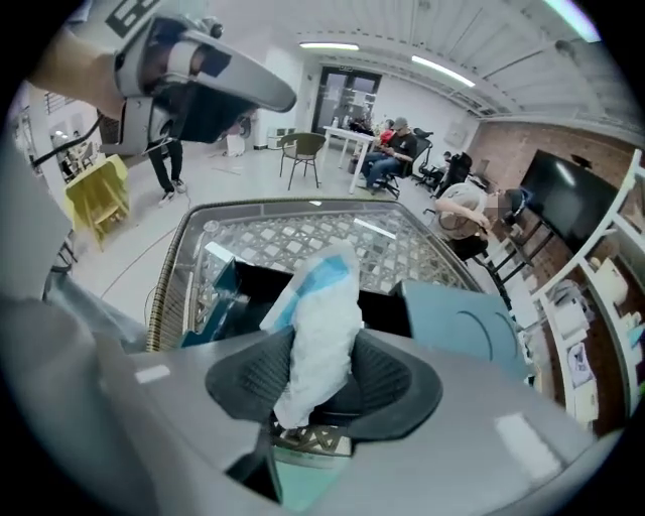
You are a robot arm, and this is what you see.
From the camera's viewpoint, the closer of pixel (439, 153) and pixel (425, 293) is pixel (425, 293).
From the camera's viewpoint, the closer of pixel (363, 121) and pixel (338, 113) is pixel (338, 113).
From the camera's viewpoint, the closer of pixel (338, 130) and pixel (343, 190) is pixel (338, 130).
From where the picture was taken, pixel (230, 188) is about 158 centimeters away.
